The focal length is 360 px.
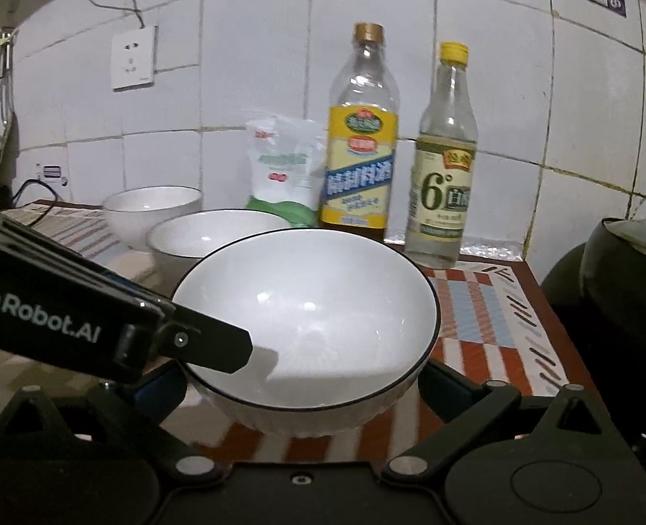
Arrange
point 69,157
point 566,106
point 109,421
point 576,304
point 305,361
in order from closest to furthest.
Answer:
point 109,421 → point 305,361 → point 576,304 → point 566,106 → point 69,157

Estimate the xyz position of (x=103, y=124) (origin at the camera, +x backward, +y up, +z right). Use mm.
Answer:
(-488, 236, -360)

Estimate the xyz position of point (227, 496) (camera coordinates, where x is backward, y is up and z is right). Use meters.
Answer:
(-0.048, -0.038, -0.015)

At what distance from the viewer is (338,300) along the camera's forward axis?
18.4cm

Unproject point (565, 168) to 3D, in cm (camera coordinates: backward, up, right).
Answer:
(-37.1, 12.2, 30.8)

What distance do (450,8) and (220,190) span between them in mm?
395

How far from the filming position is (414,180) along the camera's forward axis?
0.377 metres

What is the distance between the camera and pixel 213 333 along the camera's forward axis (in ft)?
0.375

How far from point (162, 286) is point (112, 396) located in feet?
0.823

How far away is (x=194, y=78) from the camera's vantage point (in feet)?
1.419

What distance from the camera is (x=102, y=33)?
42.2 cm

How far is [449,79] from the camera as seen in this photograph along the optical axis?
335 mm

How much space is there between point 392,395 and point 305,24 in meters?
0.435

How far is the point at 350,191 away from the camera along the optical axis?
1.262 ft

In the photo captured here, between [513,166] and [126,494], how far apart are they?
466 mm

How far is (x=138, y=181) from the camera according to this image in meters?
0.515

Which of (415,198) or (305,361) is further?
(415,198)

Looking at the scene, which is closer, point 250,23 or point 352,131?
point 352,131

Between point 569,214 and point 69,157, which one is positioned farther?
point 69,157

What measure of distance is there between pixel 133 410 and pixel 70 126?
0.659m

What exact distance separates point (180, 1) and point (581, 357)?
64.6 cm

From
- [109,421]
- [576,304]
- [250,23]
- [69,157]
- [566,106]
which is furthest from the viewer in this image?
[69,157]

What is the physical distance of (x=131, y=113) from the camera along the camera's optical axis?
1.546 feet
